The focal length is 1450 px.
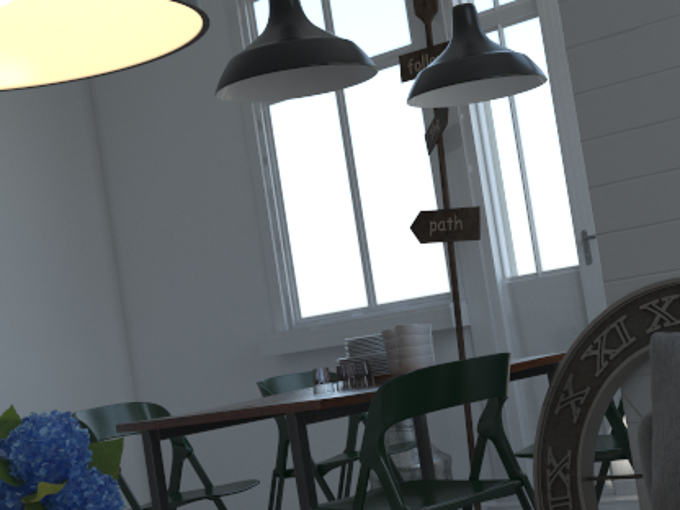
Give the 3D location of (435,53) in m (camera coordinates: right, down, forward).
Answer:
(0.51, -1.07, 7.68)

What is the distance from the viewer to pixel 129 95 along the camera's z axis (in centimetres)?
959

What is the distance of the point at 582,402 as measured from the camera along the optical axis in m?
4.45

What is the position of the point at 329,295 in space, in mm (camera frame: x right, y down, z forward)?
(-62, 237, 8575)

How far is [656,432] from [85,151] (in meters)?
6.66

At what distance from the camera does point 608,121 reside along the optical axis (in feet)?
14.6

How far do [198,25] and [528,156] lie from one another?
218 inches

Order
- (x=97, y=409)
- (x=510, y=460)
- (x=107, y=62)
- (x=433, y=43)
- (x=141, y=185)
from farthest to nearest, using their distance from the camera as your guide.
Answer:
(x=141, y=185) > (x=433, y=43) > (x=97, y=409) > (x=510, y=460) > (x=107, y=62)

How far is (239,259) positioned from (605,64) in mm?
4797

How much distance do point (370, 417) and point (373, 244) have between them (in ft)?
13.0

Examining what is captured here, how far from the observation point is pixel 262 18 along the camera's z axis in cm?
881

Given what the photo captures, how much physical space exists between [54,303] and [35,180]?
803mm

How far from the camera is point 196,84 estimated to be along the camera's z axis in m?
9.14

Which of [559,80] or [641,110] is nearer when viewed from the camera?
[641,110]

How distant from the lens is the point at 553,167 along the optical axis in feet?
24.5

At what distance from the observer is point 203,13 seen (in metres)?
2.06

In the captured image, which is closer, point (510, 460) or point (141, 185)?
point (510, 460)

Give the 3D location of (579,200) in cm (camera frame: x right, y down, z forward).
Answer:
(121, -28, 727)

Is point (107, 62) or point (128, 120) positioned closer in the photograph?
point (107, 62)

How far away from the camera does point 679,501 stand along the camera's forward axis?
357cm

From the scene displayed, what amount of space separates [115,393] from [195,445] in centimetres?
69

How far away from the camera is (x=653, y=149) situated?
4.35 m

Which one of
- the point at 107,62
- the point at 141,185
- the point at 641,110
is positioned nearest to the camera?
the point at 107,62
